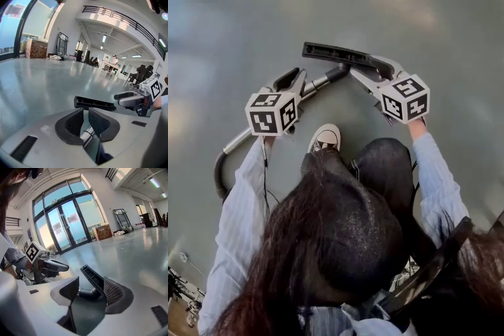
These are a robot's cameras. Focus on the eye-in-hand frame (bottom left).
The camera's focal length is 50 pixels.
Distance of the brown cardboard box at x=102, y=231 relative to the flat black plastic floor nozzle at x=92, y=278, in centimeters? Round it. Straight-line distance, the flat black plastic floor nozzle at x=92, y=278 to the brown cardboard box at x=102, y=231: 187 cm.
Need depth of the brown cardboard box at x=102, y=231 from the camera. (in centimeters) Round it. The brown cardboard box at x=102, y=231 lies at roughly 170 cm from the camera.
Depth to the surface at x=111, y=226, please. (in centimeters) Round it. The z-distance from the camera to the surface at x=111, y=226 is 179 cm.
